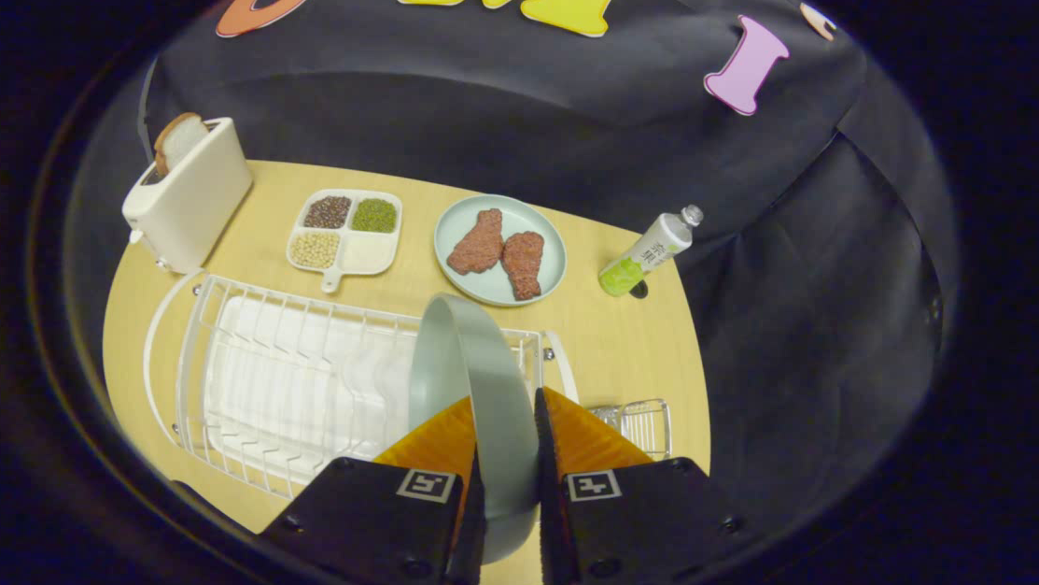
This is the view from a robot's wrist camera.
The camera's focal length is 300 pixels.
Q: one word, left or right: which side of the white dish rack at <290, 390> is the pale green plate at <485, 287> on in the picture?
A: Right
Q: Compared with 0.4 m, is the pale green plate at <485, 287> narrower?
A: Yep
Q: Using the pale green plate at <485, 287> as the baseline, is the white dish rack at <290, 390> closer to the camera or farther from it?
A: Closer
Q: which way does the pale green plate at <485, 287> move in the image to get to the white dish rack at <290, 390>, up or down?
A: Down
